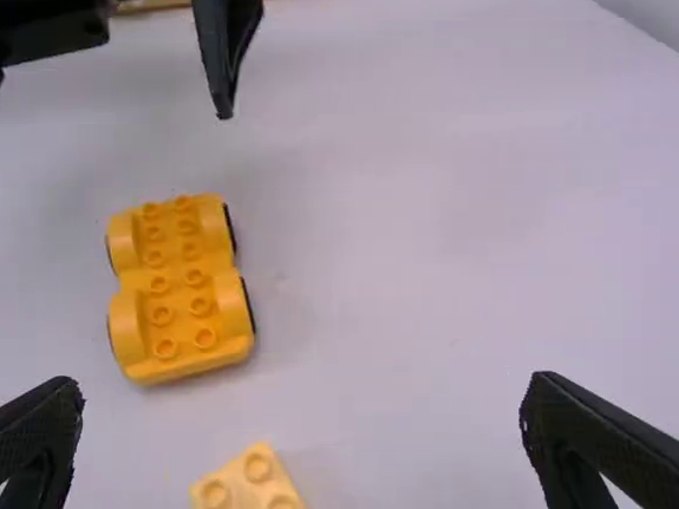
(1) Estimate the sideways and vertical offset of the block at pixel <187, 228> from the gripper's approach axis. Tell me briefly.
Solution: You'd move 57mm left and 24mm down.
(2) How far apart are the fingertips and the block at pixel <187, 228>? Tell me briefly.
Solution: Close to 146mm.
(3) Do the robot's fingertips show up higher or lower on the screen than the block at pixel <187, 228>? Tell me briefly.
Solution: In the photo, the robot's fingertips appear lower than the block at pixel <187, 228>.
